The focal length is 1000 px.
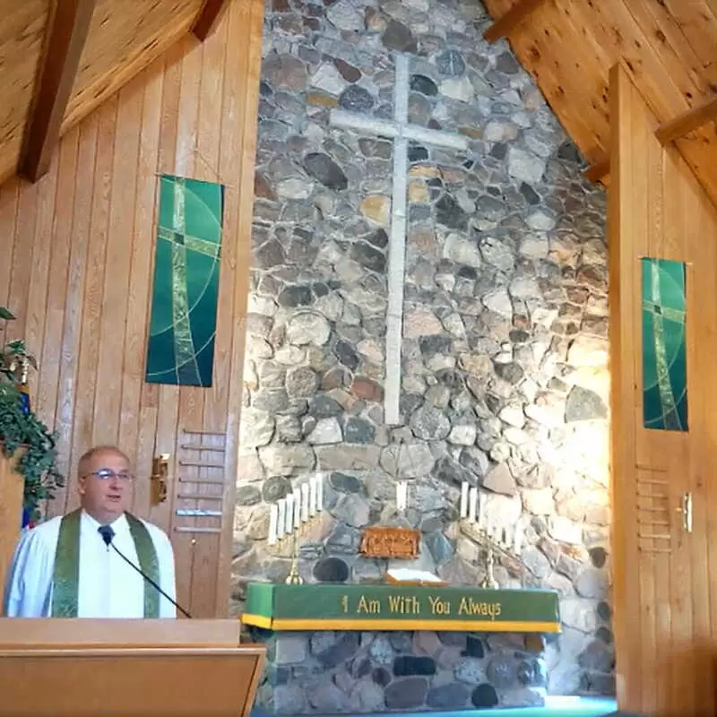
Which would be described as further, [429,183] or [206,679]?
[429,183]

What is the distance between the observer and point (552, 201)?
723cm

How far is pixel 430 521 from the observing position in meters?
6.32

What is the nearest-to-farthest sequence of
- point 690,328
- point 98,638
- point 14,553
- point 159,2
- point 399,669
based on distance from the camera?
point 98,638
point 14,553
point 159,2
point 399,669
point 690,328

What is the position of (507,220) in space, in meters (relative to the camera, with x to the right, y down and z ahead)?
(1.06, -0.97, 7.04)

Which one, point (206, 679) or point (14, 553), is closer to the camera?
point (206, 679)

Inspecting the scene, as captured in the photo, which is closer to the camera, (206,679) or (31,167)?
(206,679)

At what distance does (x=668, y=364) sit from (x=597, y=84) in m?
2.05

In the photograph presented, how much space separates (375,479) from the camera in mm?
6238

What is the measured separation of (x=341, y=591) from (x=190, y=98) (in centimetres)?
289

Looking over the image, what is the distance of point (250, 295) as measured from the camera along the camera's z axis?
20.2 ft

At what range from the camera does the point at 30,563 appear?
11.2ft

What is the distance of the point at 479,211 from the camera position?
22.8 feet

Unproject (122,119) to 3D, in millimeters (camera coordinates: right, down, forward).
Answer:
(-1308, -1323, 5512)

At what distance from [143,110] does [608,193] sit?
3.26 m

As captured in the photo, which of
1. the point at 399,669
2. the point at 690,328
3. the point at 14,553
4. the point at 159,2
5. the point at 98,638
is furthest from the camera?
the point at 690,328

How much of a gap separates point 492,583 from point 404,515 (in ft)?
2.28

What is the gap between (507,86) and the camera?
730cm

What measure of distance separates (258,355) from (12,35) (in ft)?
9.33

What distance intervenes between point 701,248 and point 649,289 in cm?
67

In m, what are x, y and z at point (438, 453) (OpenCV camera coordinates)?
(0.52, 0.62, 6.45)

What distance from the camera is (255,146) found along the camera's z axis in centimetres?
606

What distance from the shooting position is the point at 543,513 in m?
6.70
